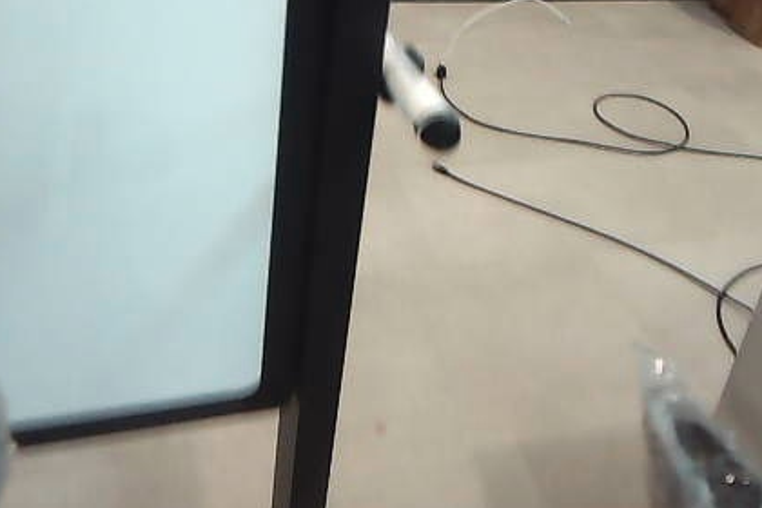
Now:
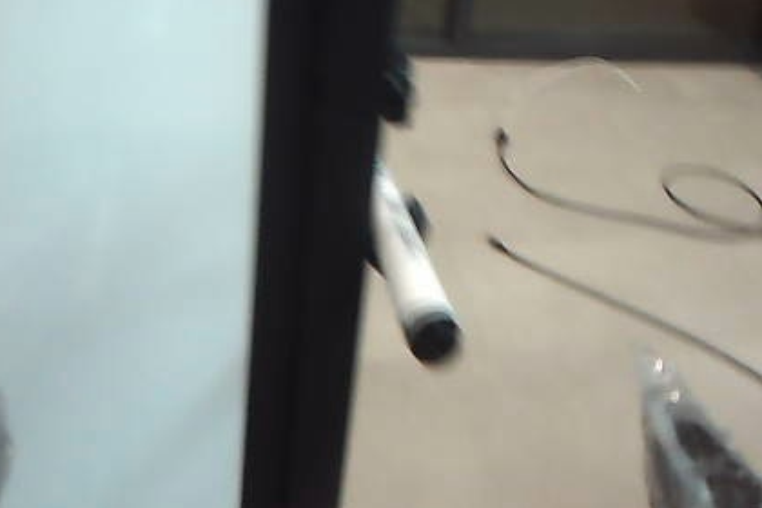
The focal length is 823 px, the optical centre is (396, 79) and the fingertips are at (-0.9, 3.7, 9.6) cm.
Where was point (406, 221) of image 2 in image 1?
[408, 62]
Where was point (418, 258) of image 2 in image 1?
[421, 83]
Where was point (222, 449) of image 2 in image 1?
[250, 269]
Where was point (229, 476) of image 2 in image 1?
[256, 294]
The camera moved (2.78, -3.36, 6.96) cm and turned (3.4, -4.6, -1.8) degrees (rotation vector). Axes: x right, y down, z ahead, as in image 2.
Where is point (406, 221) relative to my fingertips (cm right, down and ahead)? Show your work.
In image 1: (408, 62)
Lens distortion: small
With the camera's turn undone = (408, 62) rotated by (-3.4, 4.6, 1.8) degrees = (474, 112)
Disparity in y = 112 − 221 = -109 px
Pixels from centre = 112 − 79 = 33 px
Depth = (focal length × move down − pixels from centre × move ahead) ÷ disparity = (823 × (-3.36) − 33 × 6.96) ÷ (-109) = (-2765.28 − 229.68) ÷ (-109) = -2994.96 ÷ (-109) = 27.5 cm
Right of the camera = (x − centre x) × depth ÷ focal length = (406 − 396) × 27.5 ÷ 823 = 0.3 cm
Down from the camera = (y − centre y) × depth ÷ focal length = (221 − 79) × 27.5 ÷ 823 = 4.7 cm
Offset = (right, down, depth) − fingertips = (0.3, 4.7, 27.5) − (-0.9, 3.7, 9.6) = (1.2, 1.0, 17.9) cm
Between the fingers? no
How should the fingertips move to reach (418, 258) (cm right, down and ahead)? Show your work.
In image 1: (421, 83)
Lens distortion: small
With the camera's turn undone = (421, 83) rotated by (-3.4, 4.6, 1.8) degrees = (487, 134)
Disparity in y = 134 − 258 = -124 px
Pixels from centre = 134 − 79 = 55 px
Depth = (focal length × move down − pixels from centre × move ahead) ÷ disparity = (823 × (-3.36) − 55 × 6.96) ÷ (-124) = (-2765.28 − 382.8) ÷ (-124) = -3148.08 ÷ (-124) = 25.4 cm
Right of the camera = (x − centre x) × depth ÷ focal length = (418 − 396) × 25.4 ÷ 823 = 0.7 cm
Down from the camera = (y − centre y) × depth ÷ focal length = (258 − 79) × 25.4 ÷ 823 = 5.5 cm
Offset = (right, down, depth) − fingertips = (0.7, 5.5, 25.4) − (-0.9, 3.7, 9.6) = (1.6, 1.8, 15.8) cm
Between the fingers? no
